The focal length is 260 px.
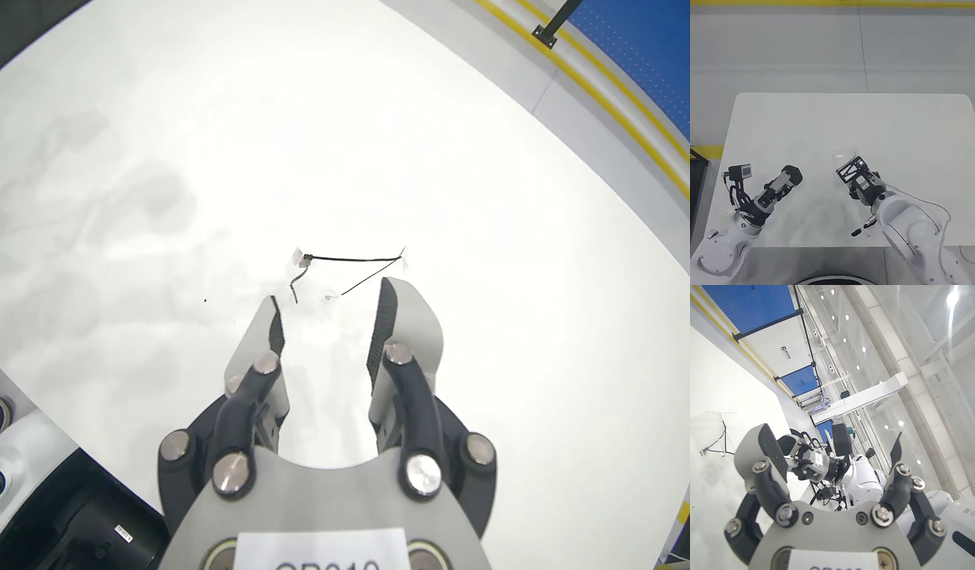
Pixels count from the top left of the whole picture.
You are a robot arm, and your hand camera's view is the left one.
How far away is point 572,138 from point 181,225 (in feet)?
5.740

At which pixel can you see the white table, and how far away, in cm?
(486, 190), 29.7 cm

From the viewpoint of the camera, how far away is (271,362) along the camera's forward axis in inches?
3.79

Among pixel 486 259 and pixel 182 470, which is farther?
pixel 486 259

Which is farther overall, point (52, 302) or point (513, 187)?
point (513, 187)

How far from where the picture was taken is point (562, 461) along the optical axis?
25.4 centimetres

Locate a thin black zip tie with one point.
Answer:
[348, 260]

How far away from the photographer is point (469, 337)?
264 mm

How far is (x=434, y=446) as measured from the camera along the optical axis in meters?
0.064

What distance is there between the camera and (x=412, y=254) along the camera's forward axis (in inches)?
10.63

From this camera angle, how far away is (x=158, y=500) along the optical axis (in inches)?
8.02

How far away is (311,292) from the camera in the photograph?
24.8cm

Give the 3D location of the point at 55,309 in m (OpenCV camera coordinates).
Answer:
(-0.238, 0.015, 0.213)

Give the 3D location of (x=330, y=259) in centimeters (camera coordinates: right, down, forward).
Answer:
(-0.3, -2.9, 25.6)

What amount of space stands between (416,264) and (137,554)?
0.700 m

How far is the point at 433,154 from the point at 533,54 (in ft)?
5.722

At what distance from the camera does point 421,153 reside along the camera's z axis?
0.294 meters

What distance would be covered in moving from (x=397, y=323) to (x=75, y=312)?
0.898ft
